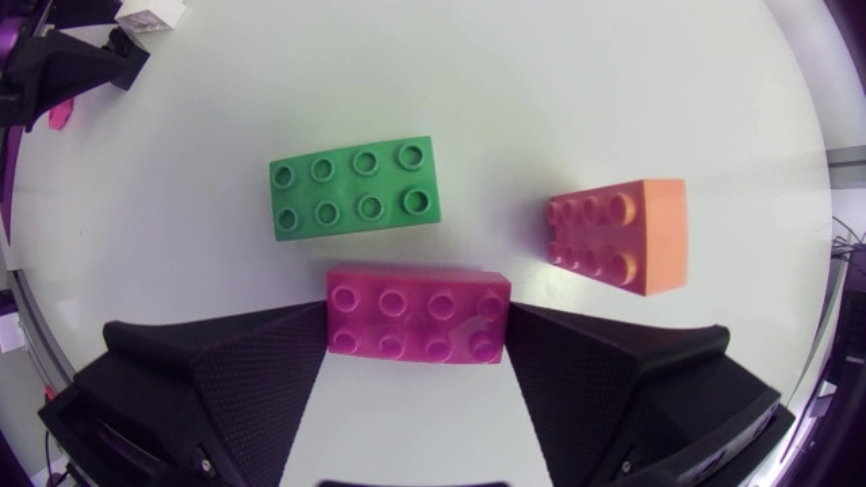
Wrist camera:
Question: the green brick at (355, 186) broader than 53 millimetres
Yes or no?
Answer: No

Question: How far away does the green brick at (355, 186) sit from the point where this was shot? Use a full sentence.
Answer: The depth of the green brick at (355, 186) is 107 millimetres.

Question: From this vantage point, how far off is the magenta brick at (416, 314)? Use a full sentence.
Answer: The z-distance from the camera to the magenta brick at (416, 314) is 103 millimetres.

